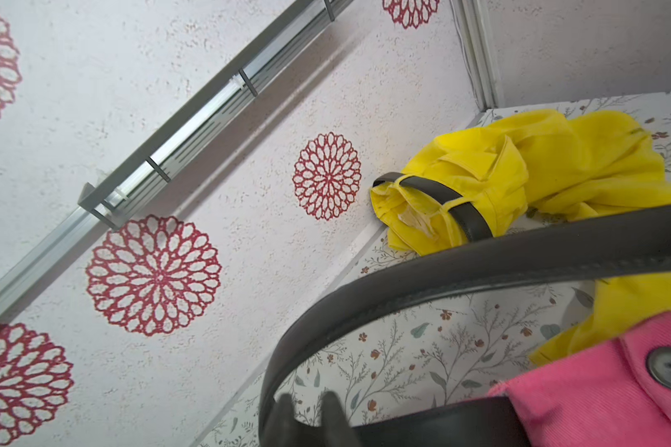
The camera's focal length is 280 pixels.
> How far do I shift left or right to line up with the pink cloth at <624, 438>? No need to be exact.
It's 17 cm to the right.
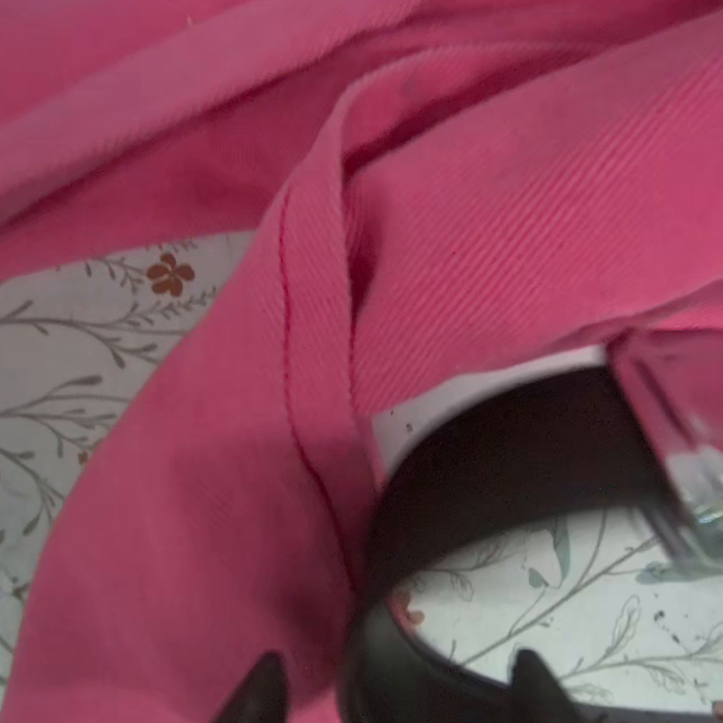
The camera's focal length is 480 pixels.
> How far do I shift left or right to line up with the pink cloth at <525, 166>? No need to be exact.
It's 2 cm to the right.
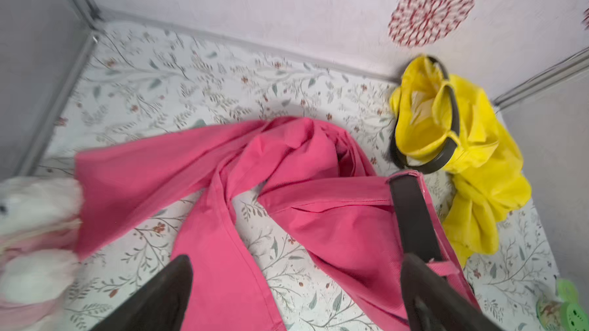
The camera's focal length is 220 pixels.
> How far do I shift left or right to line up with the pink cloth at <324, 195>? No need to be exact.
It's 3 cm to the right.
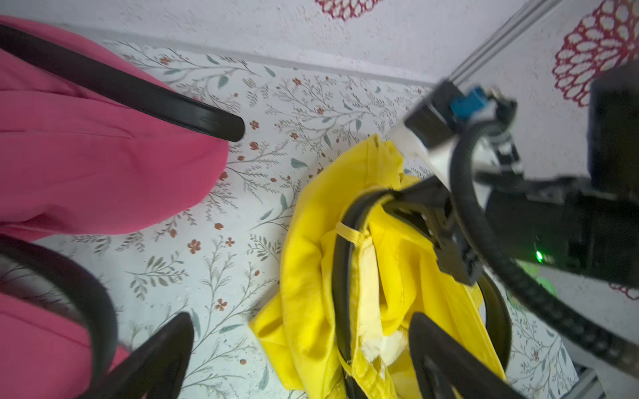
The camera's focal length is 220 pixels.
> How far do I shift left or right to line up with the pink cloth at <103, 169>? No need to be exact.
It's 20 cm to the left.
